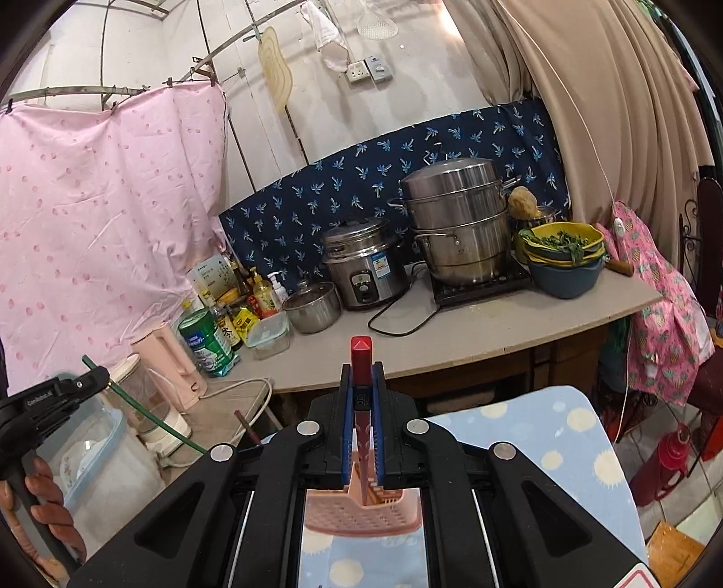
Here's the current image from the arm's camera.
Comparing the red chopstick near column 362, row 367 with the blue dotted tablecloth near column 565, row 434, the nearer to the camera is the red chopstick.
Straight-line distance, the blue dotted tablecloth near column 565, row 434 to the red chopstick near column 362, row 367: 41.9 centimetres.
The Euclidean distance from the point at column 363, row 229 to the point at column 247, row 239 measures 63.9 centimetres.
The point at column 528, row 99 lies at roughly 70.9 centimetres from the camera.
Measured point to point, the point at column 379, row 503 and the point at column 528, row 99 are 125.8 centimetres apart.
